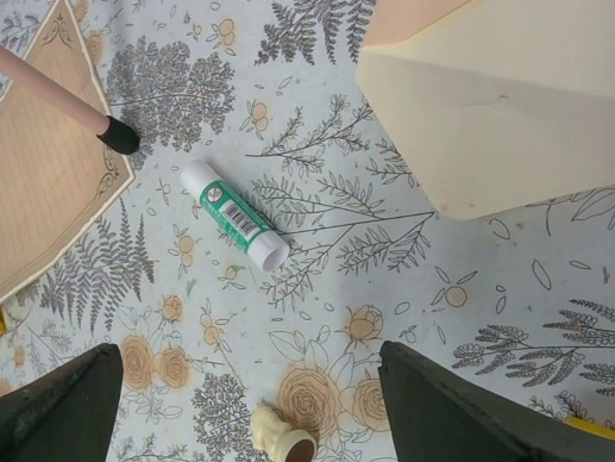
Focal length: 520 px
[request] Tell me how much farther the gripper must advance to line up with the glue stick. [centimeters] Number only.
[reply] 11.3
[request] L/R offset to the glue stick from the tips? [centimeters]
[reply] 0.5 right
